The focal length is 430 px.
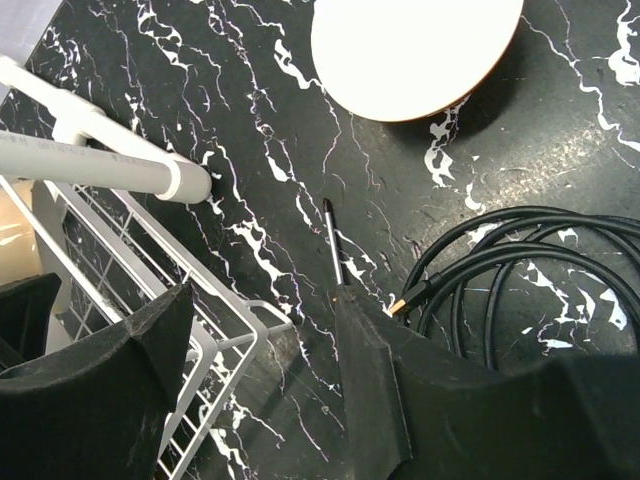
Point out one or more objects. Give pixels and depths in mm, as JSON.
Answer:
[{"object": "lone bowl", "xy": [415, 50], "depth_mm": 271}]

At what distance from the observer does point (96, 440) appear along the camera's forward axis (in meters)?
0.07

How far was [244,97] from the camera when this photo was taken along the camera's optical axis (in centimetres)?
36.4

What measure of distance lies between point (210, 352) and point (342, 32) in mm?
211

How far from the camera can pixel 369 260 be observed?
0.31 m

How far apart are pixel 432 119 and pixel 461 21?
5.9cm

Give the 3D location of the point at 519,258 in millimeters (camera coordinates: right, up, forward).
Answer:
(114, -11, 258)

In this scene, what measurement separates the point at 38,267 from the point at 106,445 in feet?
0.98

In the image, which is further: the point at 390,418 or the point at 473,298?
the point at 473,298

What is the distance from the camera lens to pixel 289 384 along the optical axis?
0.34 m

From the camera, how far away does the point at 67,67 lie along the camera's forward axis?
0.48m

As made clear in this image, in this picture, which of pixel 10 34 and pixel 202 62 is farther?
pixel 10 34

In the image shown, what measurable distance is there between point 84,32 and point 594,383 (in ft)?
1.90

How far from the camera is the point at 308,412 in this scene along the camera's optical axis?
332mm

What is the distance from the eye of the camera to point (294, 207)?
34.0 centimetres

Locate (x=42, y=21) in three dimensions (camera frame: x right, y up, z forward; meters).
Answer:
(-0.342, 0.270, 0.505)

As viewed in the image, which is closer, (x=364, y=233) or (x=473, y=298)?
(x=473, y=298)

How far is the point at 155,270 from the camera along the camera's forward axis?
40.6 centimetres
